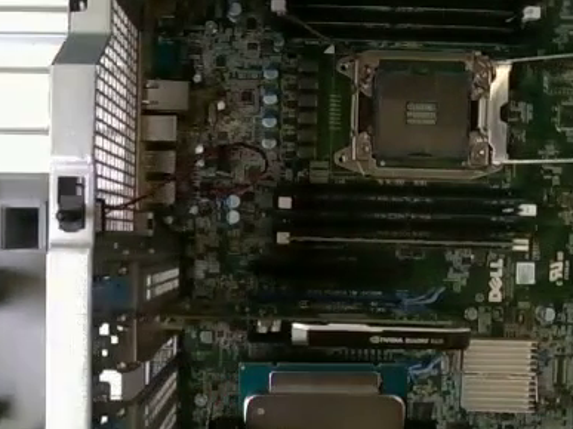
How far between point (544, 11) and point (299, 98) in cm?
15.8

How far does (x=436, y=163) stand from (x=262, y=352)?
156 millimetres

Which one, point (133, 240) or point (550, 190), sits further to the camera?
point (550, 190)

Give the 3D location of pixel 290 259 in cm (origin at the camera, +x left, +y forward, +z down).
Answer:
(-0.3, 35.5, 2.8)

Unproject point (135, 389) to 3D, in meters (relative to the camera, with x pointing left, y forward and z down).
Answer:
(0.068, 0.257, 0.079)

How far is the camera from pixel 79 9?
0.23 m

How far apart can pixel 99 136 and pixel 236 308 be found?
11.5 centimetres

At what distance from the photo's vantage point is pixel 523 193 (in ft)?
1.19

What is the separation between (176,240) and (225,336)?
6.6 centimetres

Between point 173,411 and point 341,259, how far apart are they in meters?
0.14

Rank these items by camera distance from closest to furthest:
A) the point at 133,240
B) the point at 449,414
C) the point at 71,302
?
the point at 71,302 → the point at 133,240 → the point at 449,414

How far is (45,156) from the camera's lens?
38.3 centimetres

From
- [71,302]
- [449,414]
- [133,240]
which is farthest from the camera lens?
[449,414]

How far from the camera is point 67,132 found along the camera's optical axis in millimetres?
210

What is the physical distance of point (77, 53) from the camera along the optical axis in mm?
216

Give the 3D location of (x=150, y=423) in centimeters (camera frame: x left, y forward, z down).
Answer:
(6.6, 27.7, 10.2)

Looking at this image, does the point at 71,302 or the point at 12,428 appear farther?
the point at 12,428

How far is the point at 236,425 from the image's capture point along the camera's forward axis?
14.9 cm

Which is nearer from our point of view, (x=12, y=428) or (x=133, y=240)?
(x=133, y=240)

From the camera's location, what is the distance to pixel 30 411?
37.1cm

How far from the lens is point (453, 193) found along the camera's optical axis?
0.36 meters

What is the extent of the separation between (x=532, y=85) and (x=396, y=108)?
0.09 meters

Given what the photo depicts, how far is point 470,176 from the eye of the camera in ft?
1.18
